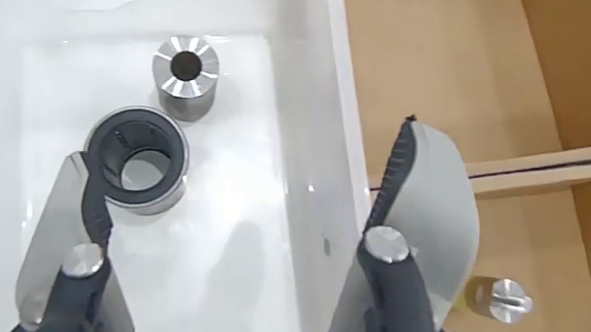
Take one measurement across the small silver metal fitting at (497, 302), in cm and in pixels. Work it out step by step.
True size ≈ 2.5 cm
Edge pixels: (492, 318), (505, 278)
Apparent size = √((505 - 492)² + (318 - 278)²) = 42 px
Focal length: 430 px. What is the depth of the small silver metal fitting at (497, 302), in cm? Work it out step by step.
Distance from the camera = focal length · true size / apparent size = 430 · 2.5 / 42 = 25.6 cm
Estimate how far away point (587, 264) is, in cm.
30.0
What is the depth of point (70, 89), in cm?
28.0
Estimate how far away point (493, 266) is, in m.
0.29
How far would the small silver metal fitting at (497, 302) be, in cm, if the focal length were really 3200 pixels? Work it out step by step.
Distance from the camera = focal length · true size / apparent size = 3200 · 2.5 / 42 = 190.5 cm
